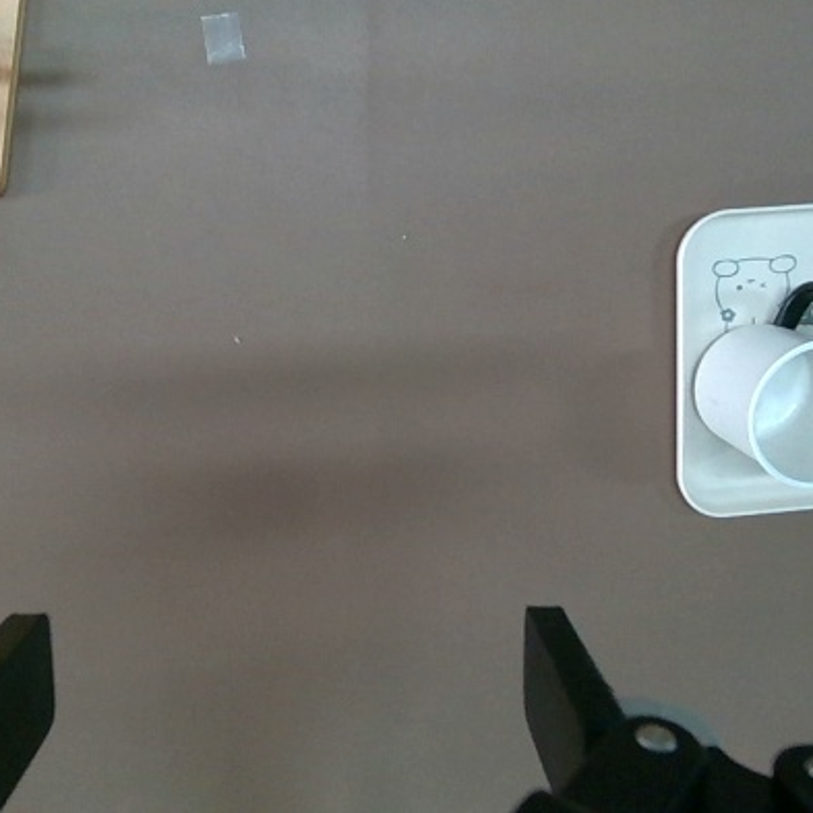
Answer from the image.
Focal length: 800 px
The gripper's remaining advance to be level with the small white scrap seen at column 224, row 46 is thirty-six centimetres.
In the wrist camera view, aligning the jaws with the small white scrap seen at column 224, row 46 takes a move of seven centimetres left and twenty-one centimetres up.
